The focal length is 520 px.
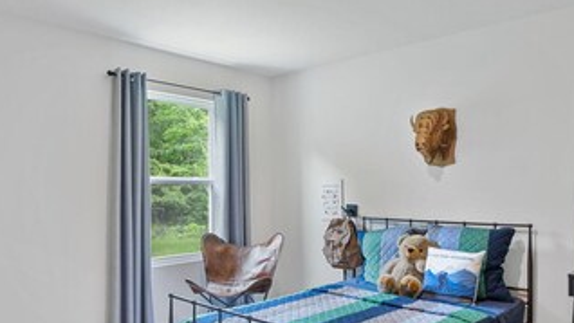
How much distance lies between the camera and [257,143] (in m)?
5.10

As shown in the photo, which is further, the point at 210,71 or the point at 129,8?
the point at 210,71

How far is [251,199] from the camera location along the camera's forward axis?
4.99 meters

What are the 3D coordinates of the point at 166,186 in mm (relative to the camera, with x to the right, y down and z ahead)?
(-998, 223, 4430)

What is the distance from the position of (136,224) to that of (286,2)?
1.94 meters

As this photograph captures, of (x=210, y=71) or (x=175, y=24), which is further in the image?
(x=210, y=71)

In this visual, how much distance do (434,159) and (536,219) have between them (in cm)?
84

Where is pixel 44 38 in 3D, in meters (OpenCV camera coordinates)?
(-1.63, -0.81, 3.67)

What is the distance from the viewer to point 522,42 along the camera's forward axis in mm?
3501

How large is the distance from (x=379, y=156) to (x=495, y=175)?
994mm

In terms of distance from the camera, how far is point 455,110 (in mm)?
3825

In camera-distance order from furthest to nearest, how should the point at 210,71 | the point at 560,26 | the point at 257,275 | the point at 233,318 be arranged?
the point at 210,71 → the point at 257,275 → the point at 560,26 → the point at 233,318

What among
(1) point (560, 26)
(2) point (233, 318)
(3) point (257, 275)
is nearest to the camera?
(2) point (233, 318)

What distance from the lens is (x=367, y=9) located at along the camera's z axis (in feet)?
11.1

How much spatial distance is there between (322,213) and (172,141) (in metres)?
1.45

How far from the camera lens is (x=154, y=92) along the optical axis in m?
4.31

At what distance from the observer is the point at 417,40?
402 centimetres

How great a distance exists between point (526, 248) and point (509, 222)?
0.65 feet

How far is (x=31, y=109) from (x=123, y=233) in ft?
3.44

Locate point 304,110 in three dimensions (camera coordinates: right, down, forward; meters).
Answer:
(0.17, -0.46, 4.94)

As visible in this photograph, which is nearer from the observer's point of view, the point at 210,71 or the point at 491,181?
the point at 491,181

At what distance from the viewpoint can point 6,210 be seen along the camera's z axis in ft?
11.3

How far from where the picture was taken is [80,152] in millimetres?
3819
